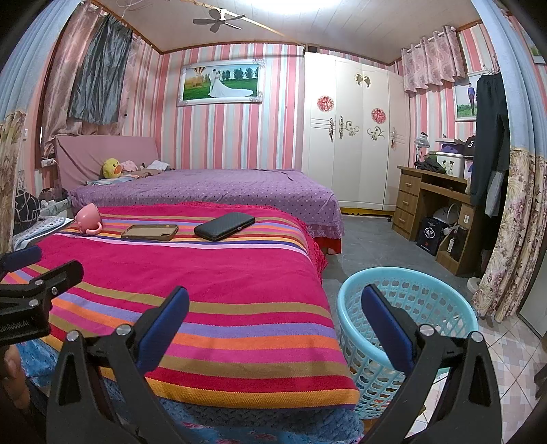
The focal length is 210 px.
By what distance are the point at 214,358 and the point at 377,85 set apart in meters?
3.218

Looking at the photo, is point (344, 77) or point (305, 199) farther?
point (344, 77)

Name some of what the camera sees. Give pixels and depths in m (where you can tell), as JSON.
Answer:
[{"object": "light blue plastic basket", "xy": [407, 308]}, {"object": "wooden desk", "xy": [434, 201], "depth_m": 1.702}, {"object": "white wardrobe", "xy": [352, 150], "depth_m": 2.454}, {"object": "striped cloth", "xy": [205, 290], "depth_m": 0.277}, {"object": "flowered curtain", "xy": [512, 239]}]

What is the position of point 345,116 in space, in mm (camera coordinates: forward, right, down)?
(2320, 905, -1371)

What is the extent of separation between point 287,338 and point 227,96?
331.9 cm

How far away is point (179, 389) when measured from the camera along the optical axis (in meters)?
0.135

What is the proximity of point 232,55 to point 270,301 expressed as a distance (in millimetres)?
3587

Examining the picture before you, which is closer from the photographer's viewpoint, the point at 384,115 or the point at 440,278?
the point at 440,278

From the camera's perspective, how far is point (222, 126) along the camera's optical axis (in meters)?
2.873

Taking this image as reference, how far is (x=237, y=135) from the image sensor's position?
2927 millimetres

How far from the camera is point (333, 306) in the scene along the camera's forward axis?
0.991 meters

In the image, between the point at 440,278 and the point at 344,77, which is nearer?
the point at 440,278

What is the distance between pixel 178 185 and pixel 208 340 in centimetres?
133.2

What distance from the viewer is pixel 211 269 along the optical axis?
33.3 cm

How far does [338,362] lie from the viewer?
0.188 meters

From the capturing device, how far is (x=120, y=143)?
76.78 inches

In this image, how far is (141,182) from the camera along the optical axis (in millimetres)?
1453

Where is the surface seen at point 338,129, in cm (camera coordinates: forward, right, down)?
(236.7, 81.1, -119.0)
